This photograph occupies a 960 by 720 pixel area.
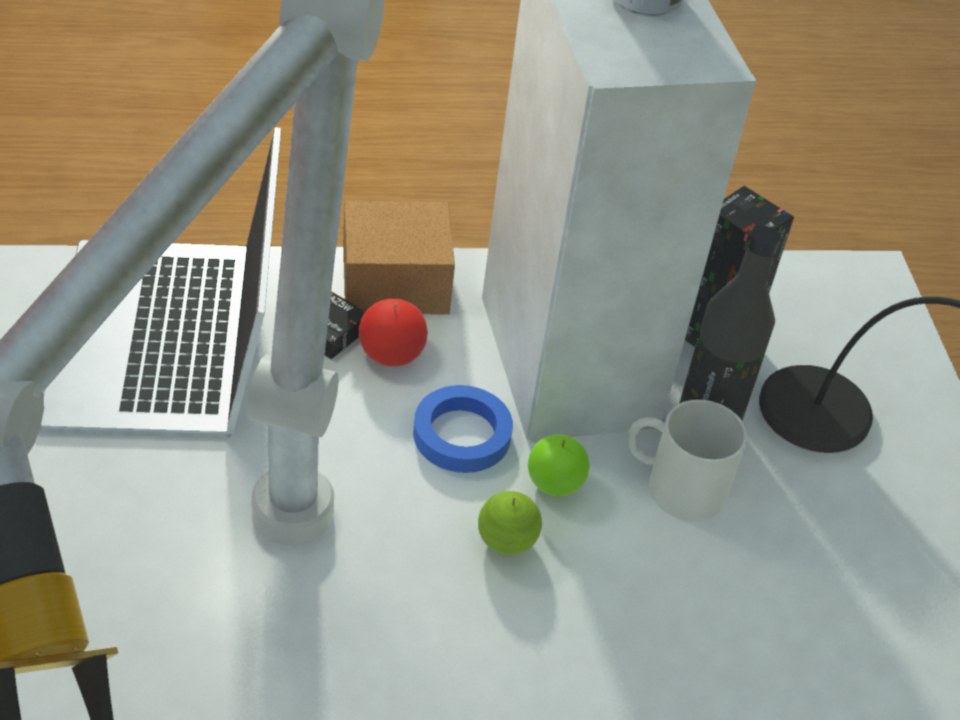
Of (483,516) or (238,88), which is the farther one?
(483,516)

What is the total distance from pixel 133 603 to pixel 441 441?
0.380 m

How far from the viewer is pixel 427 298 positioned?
1.774m

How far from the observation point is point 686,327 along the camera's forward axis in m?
1.579

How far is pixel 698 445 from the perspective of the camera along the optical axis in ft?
5.383

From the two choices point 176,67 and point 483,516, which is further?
point 176,67

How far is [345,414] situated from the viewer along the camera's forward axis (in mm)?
1665

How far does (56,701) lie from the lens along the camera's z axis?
4.506ft

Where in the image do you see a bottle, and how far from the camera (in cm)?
(735, 331), 154.3 cm

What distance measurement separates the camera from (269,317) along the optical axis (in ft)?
5.787

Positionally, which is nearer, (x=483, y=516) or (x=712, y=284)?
(x=483, y=516)

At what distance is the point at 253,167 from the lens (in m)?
3.038

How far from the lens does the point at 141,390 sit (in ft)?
5.391

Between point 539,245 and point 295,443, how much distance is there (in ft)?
1.101

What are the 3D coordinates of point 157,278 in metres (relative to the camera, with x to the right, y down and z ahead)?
(-0.398, -0.101, 1.776)

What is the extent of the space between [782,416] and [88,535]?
2.630 ft

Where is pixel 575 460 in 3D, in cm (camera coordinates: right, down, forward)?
(10.4, 11.0, 157.1)

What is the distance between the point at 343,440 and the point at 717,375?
42.7 centimetres
